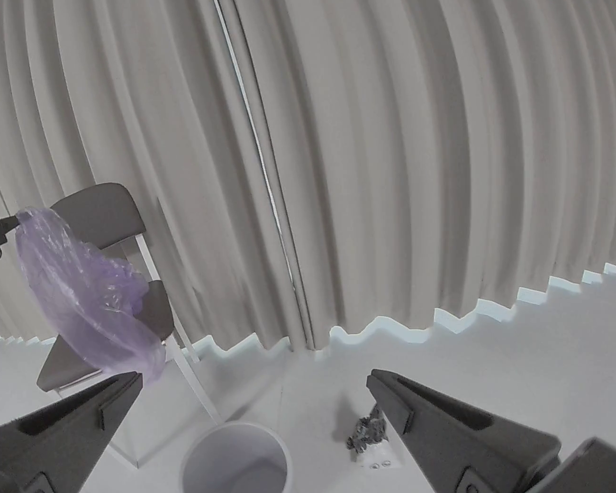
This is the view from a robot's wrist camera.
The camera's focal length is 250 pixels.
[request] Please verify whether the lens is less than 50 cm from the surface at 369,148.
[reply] nope
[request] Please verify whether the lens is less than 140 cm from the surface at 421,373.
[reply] yep
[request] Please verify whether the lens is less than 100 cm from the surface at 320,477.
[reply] yep
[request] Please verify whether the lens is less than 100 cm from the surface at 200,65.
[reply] yep
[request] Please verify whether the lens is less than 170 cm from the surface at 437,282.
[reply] yep
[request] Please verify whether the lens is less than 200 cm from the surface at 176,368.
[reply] yep
